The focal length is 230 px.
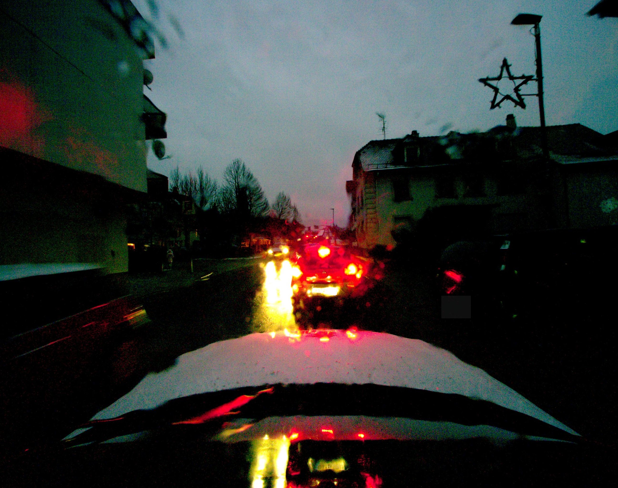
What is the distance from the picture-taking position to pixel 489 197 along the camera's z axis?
16439 millimetres

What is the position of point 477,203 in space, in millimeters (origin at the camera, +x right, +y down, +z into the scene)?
(10849, -2522, 15232)

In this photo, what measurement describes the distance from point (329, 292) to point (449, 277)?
94.0 inches

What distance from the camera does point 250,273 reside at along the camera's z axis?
39.6 feet

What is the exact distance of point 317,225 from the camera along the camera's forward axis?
64078 millimetres

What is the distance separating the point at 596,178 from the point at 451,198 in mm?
8144

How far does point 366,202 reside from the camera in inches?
689

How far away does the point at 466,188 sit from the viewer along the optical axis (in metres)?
16.5

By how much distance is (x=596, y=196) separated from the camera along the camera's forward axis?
14.5 m

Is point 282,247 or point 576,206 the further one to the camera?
point 282,247

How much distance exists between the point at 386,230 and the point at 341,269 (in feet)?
41.5

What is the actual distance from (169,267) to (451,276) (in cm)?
1590

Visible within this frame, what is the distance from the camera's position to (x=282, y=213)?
48.9m

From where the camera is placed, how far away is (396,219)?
17.1 metres

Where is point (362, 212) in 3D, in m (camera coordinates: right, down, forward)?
(4.28, -2.62, 20.34)

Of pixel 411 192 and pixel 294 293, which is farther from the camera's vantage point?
pixel 411 192

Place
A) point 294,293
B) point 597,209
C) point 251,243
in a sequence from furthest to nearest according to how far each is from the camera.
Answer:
point 251,243 → point 597,209 → point 294,293

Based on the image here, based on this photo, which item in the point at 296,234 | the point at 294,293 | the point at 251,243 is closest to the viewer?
the point at 294,293

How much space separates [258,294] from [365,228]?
42.8 ft

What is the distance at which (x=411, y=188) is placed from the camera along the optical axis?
55.3ft

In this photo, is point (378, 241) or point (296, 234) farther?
point (296, 234)

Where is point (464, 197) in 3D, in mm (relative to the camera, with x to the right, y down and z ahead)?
(10785, -3200, 16551)

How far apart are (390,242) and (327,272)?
12786 millimetres
